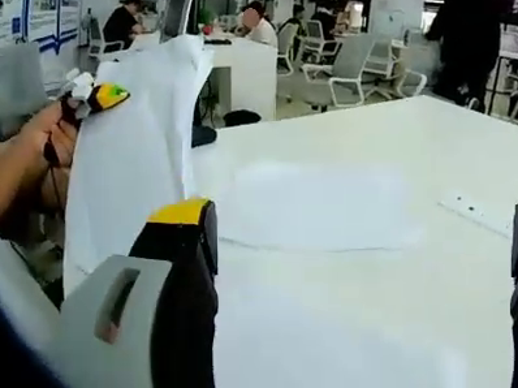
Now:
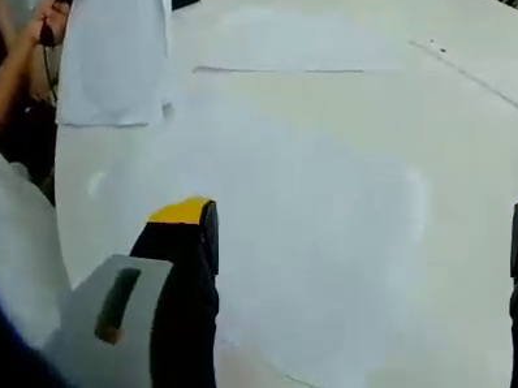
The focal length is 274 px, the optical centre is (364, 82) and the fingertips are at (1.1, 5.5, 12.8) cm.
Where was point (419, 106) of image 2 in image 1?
[444, 278]
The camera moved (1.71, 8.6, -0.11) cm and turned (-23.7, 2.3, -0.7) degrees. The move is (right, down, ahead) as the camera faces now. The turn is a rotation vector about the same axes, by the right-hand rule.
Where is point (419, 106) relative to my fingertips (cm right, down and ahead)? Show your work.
In image 1: (444, 278)
Lens distortion: too large to triangulate
Depth by eye ≈ 33.1 cm
Right of the camera = (x − centre x) × depth ÷ focal length = (419 − 364) × 33.1 ÷ 274 = 6.6 cm
Down from the camera = (y − centre y) × depth ÷ focal length = (106 − 82) × 33.1 ÷ 274 = 2.9 cm
From the fingertips = (right, down, depth) − fingertips = (6.6, 2.9, 33.1) − (1.1, 5.5, 12.8) = (5.5, -2.6, 20.3) cm
Between the fingers? no
